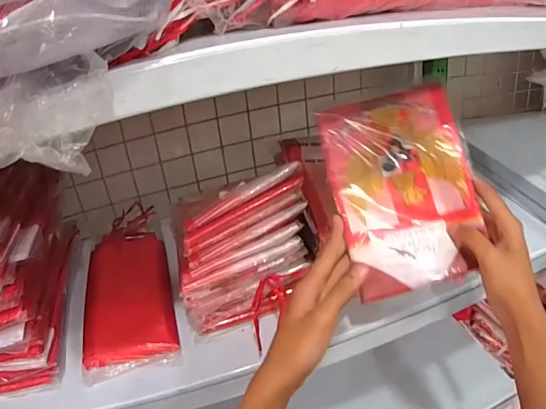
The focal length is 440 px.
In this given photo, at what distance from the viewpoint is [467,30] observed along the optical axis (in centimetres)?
31.0

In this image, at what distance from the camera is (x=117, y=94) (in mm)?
255

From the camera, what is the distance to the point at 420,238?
40.6cm

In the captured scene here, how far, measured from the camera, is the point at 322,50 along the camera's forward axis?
0.939 ft

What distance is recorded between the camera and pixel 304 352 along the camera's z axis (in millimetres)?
332

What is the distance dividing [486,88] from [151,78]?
761mm

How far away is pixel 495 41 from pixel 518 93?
618mm

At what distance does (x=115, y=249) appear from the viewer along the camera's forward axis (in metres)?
0.571

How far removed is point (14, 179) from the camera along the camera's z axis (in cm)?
45.3

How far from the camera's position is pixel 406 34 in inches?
11.70

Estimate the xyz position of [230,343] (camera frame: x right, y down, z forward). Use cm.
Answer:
(-4.8, 14.9, 45.7)

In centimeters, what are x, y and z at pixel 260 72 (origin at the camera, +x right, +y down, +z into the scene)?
(-0.9, -8.6, 28.1)

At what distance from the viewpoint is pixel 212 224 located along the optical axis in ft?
1.490

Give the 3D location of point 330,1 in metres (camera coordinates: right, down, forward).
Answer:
(0.040, -0.156, 0.310)

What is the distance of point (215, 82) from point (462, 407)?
2.320ft
